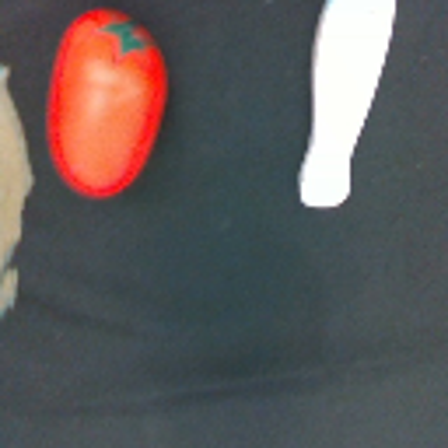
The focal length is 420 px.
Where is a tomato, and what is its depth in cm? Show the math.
Location: (106, 96)
Opposite edges: (51, 94), (158, 115)
Size in pixels = √((158 − 51)² + (115 − 94)²) = 109 px
Physical size ≈ 5.2 cm
Depth = focal length × physical size / size in pixels = 420 × 5.2 / 109 = 20.0 cm
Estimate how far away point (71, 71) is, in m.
0.203
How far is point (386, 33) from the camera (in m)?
0.220
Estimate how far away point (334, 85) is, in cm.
22.4
